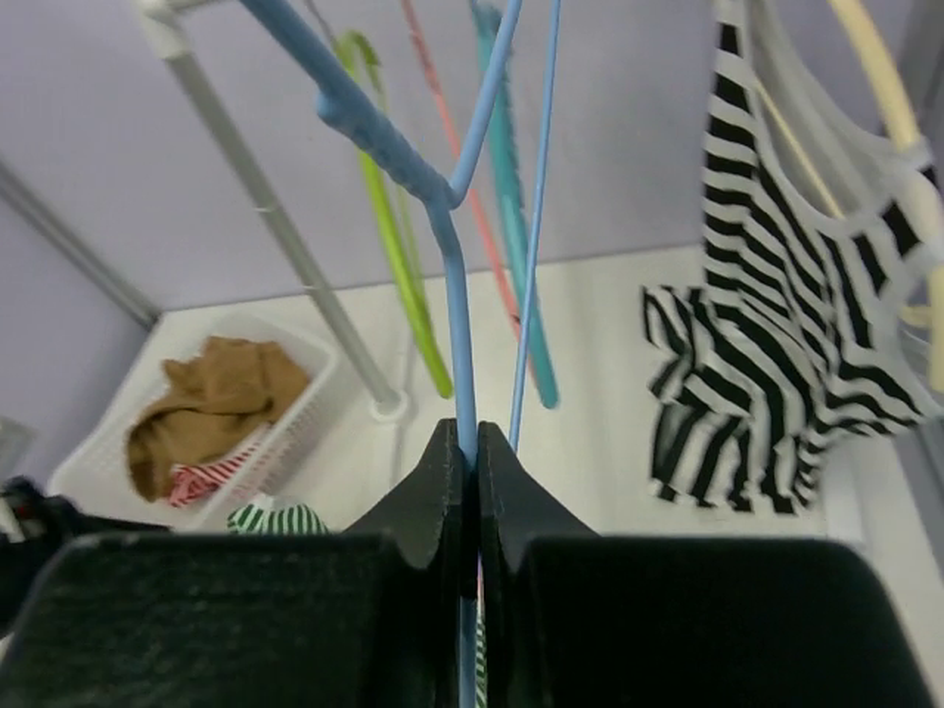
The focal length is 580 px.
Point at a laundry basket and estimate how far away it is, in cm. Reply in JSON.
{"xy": [93, 478], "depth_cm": 76.3}
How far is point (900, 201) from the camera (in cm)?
27.9
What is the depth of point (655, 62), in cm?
62.9
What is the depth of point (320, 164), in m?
0.781
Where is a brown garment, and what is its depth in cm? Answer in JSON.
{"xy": [241, 384], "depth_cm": 72.8}
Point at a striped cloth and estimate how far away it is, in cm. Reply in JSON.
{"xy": [785, 362], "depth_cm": 61.1}
